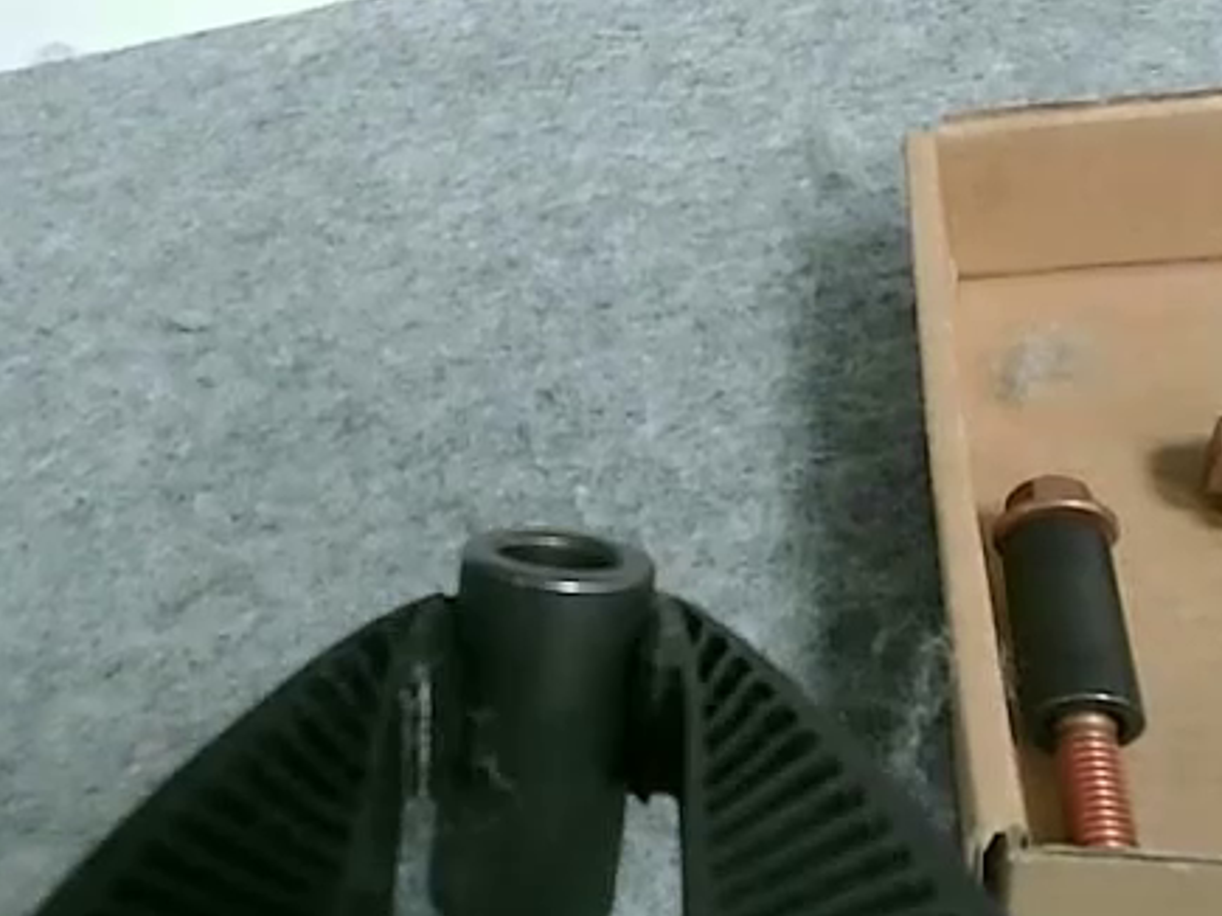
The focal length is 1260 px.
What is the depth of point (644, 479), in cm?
25.6
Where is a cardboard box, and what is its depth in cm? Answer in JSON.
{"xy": [1144, 271], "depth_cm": 27.3}
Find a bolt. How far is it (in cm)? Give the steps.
Position in the image: (1080, 712)
Opposite edges: (1017, 672), (1131, 655)
Apparent span = √((1131 − 1017)² + (672 − 655)²) = 115 px
Actual span ≈ 1.7 cm
Distance from the camera = focal length × actual span / apparent span = 1260 × 1.7 / 115 = 18.6 cm
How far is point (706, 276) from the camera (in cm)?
29.8
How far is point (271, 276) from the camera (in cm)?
33.0
